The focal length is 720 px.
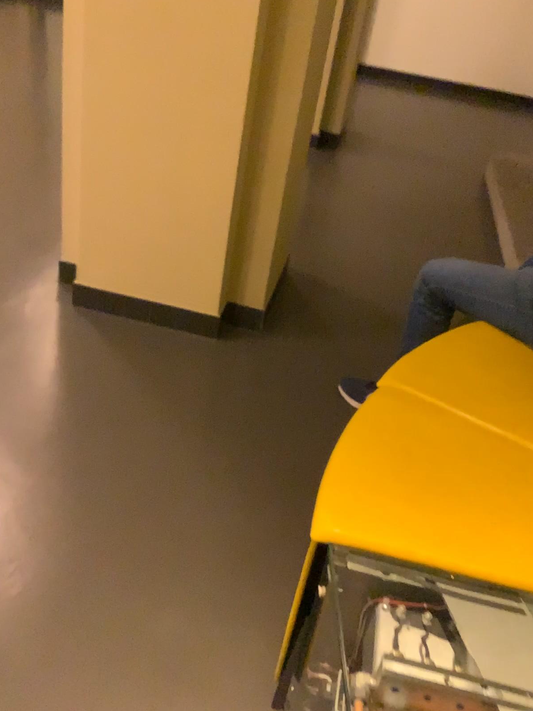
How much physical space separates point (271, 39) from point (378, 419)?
4.18 feet

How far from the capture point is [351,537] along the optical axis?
120cm

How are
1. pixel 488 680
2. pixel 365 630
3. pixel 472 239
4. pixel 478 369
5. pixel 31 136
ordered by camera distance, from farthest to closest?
pixel 31 136 > pixel 472 239 > pixel 478 369 > pixel 365 630 > pixel 488 680

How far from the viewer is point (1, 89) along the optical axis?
441cm

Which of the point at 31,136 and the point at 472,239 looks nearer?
the point at 472,239

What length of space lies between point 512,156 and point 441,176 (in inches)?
26.4

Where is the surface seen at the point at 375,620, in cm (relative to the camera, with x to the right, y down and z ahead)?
(18, 44, 121)

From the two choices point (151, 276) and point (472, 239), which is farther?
point (472, 239)

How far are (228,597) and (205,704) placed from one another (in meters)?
0.26

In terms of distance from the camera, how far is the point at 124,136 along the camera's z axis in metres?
2.24

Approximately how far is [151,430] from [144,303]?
62 cm

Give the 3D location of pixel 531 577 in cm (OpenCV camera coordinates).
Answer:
(43, 36, 118)

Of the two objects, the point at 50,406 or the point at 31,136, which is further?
the point at 31,136

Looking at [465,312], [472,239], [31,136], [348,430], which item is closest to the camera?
[348,430]

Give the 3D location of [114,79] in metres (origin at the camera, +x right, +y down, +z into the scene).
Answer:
(-0.47, -0.85, 2.15)

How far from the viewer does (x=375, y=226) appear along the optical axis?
3.72 metres

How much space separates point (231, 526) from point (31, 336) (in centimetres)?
102

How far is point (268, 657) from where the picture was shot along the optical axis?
156 centimetres

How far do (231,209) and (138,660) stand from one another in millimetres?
1398

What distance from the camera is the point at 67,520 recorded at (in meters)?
1.77

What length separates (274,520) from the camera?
1.89m

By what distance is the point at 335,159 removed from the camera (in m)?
4.55

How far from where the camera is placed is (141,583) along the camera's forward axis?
65.3 inches
